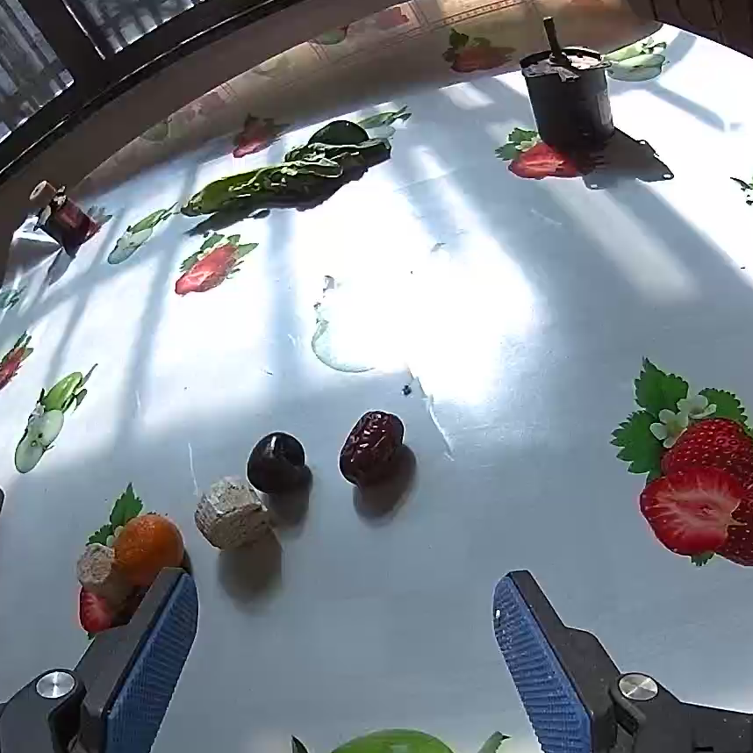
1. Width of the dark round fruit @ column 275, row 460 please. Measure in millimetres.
25 millimetres
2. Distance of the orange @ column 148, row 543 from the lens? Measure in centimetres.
22.0 centimetres
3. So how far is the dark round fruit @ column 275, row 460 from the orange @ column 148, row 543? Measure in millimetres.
67 millimetres
